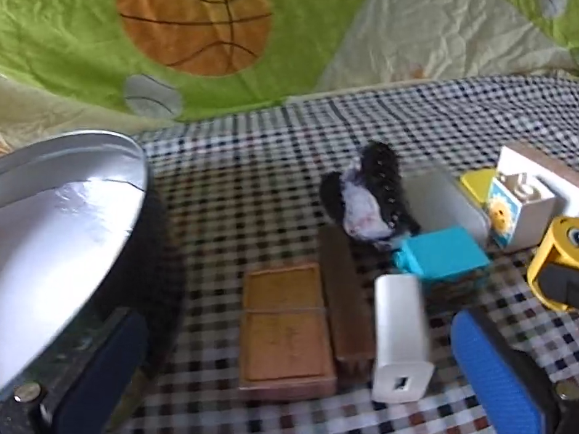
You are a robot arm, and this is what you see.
Seen from the camera, of the brown bar seen at (352, 322) and the white charger block seen at (403, 366) the further one is the brown bar.
The width of the brown bar seen at (352, 322) is 1.8 cm.
